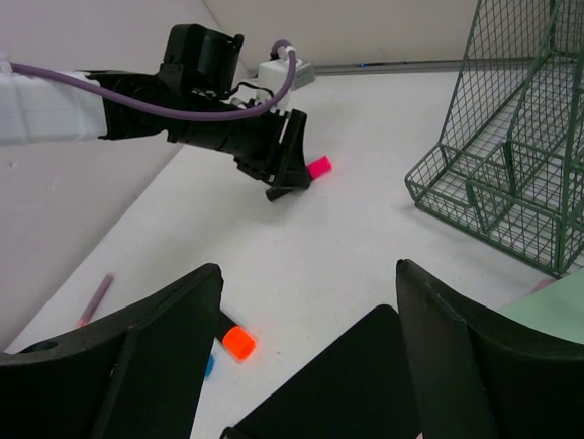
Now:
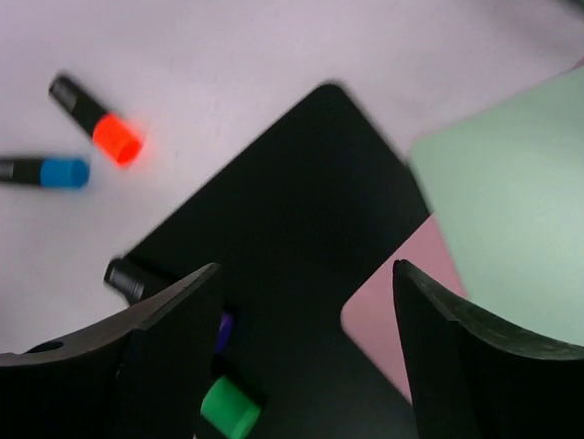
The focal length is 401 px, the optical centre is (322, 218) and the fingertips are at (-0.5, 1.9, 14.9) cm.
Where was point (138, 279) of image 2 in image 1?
out of view
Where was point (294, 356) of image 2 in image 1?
out of view
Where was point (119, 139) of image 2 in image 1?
[240, 342]
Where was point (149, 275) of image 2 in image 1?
out of view
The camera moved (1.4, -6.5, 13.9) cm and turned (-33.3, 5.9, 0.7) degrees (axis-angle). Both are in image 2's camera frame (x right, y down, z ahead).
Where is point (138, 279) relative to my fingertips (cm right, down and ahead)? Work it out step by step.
Match in image 1: out of view, so can't triangulate
Estimated depth: about 27.3 cm
Right of the camera = (x - centre x) * depth / focal length = (138 - 322) * 27.3 / 401 = -12.5 cm
Down from the camera = (y - centre y) * depth / focal length = (279 - 218) * 27.3 / 401 = 4.2 cm
Offset = (right, down, depth) - fingertips = (-12.5, 4.2, 27.3) - (-0.5, 1.9, 14.9) = (-12.0, 2.3, 12.4) cm
If I closed now, would that point be between the fingertips? no
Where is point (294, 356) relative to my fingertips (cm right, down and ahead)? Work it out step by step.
Match in image 1: out of view, so can't triangulate
Estimated depth: about 24.6 cm
Right of the camera = (x - centre x) * depth / focal length = (294 - 322) * 24.6 / 401 = -1.7 cm
Down from the camera = (y - centre y) * depth / focal length = (356 - 218) * 24.6 / 401 = 8.5 cm
Offset = (right, down, depth) - fingertips = (-1.7, 8.5, 24.6) - (-0.5, 1.9, 14.9) = (-1.2, 6.6, 9.7) cm
If I closed now, would that point be between the fingertips? no
